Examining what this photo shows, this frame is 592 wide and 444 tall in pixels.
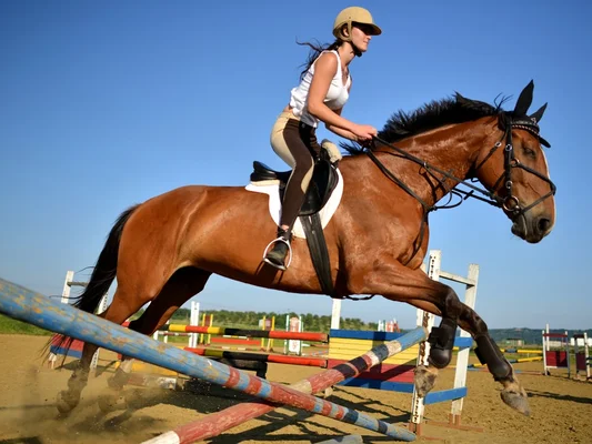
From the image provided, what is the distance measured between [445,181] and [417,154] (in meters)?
0.34

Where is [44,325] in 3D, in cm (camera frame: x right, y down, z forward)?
(-74, 30, 145)

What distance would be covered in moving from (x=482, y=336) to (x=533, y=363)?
2772 centimetres

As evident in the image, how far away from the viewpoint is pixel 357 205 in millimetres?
3904

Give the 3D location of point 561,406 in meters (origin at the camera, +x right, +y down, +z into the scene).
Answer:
(4.95, 3.45, 9.17)

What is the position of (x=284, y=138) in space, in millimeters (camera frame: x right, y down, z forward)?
(-93, -705, 4137)

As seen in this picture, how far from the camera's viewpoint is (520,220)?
3.86 m

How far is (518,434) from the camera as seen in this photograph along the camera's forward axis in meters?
6.14

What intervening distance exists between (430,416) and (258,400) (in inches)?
211

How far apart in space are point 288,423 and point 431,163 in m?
3.62

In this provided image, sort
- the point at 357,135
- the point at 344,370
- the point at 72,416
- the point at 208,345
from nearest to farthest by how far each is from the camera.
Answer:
1. the point at 344,370
2. the point at 357,135
3. the point at 72,416
4. the point at 208,345

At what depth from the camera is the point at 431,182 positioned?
13.6 feet

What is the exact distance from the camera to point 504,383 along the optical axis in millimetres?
3391

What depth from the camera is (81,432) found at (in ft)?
14.9

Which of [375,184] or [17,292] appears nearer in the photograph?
[17,292]

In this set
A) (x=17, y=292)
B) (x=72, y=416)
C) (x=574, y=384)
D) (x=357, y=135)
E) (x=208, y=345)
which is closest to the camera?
(x=17, y=292)

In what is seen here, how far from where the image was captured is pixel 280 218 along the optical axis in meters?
3.93

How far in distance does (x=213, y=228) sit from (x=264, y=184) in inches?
23.1

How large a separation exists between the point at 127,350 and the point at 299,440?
12.6 feet

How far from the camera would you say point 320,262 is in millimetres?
3847

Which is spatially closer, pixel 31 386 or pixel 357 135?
pixel 357 135

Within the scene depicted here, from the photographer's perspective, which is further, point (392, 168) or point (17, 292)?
point (392, 168)

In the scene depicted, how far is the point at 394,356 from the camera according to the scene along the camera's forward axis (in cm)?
638
